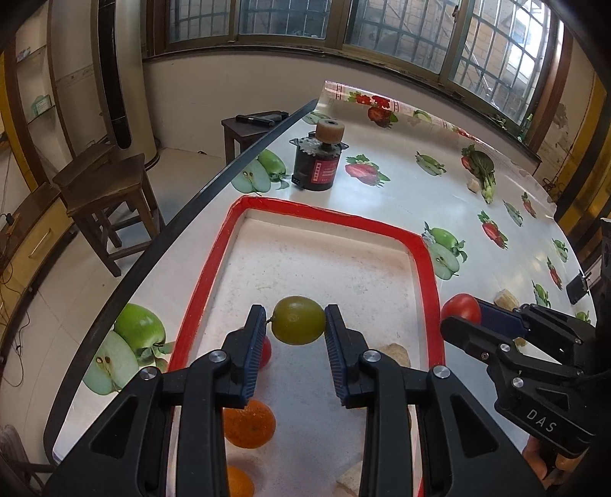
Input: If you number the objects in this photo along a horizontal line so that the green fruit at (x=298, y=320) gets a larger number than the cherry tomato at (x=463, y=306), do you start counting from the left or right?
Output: Right
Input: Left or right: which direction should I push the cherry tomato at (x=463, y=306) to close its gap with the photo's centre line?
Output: Left
